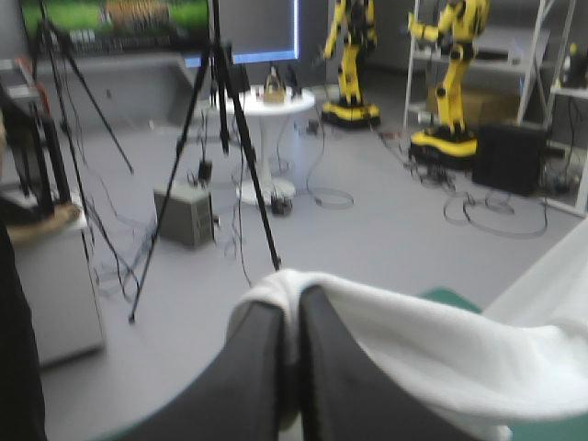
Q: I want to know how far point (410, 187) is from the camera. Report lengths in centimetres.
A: 370.3 centimetres
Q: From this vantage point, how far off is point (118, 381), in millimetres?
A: 1938 millimetres
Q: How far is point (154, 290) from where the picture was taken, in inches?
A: 98.7 inches
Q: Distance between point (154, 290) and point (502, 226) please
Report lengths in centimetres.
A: 227.6 centimetres
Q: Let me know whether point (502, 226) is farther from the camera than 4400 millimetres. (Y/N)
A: N
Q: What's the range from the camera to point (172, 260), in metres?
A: 2.780 metres
